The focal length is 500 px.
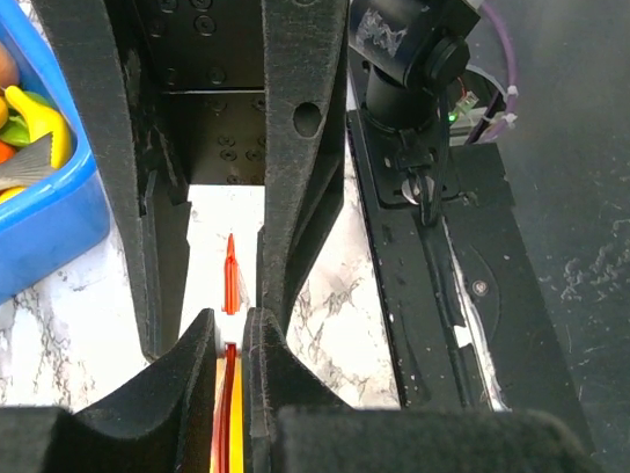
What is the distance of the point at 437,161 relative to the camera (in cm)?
45.5

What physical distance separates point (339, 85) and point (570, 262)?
345 mm

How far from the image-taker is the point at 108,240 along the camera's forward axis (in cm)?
42.3

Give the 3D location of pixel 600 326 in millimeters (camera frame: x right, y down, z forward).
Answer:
(217, 69, 406)

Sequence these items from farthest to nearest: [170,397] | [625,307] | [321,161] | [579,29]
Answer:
1. [579,29]
2. [625,307]
3. [321,161]
4. [170,397]

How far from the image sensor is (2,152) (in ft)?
1.305

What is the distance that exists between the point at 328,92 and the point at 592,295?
0.363 m

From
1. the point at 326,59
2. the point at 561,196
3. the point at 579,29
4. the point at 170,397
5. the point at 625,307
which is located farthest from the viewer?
the point at 579,29

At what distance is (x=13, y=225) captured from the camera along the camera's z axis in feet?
0.972

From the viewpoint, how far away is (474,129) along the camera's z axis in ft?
1.585

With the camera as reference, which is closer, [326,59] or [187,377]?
[187,377]

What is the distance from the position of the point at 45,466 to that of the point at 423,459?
0.078ft

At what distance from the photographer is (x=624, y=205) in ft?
1.489

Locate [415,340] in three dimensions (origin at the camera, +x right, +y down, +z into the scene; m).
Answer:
(0.076, 0.081, 0.397)

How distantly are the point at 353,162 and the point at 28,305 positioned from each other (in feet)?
1.020

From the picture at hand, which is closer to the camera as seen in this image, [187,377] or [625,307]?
[187,377]

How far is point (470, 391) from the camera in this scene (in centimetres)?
38.1

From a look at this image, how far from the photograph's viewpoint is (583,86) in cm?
51.0

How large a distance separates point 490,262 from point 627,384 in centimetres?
12.7

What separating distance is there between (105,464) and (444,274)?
40.0 cm

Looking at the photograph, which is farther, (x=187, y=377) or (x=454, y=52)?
(x=454, y=52)

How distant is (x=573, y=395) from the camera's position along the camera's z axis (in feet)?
1.249

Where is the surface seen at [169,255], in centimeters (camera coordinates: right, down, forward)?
(-4.9, 0.6, 16.6)
